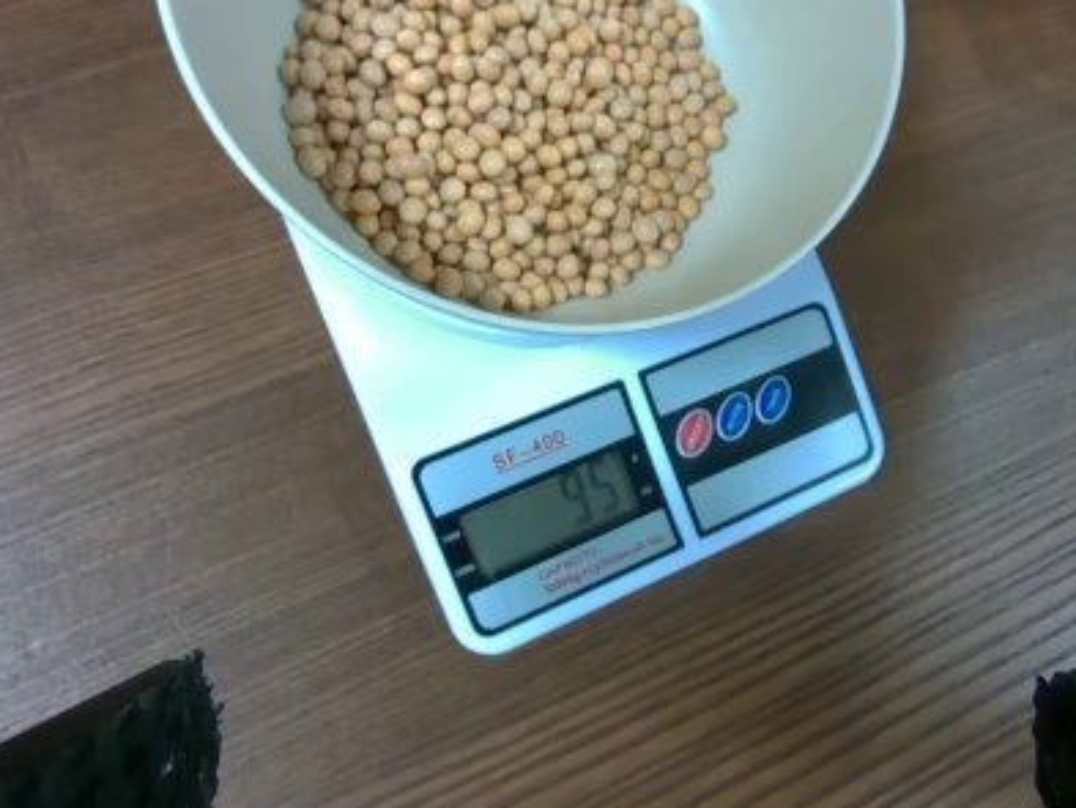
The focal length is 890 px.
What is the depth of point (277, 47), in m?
0.224
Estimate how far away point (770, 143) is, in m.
0.252
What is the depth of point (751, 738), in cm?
28.9
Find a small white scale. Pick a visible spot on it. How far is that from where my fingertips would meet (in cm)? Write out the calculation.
Where the fingertips would meet: at (640, 715), depth ≈ 9.5 cm
Small white scale: at (595, 456), depth ≈ 26.9 cm
Forward = object depth - fingertip depth = 26.9 - 9.5 = 17.4 cm
Right of the fingertips ≈ -1.5 cm
Down from the fingertips ≈ -1.7 cm
Total distance = sqrt(forward^2 + right^2 + down^2) = sqrt(17.4^2 + (-1.5)^2 + (-1.7)^2) = 17.5 cm
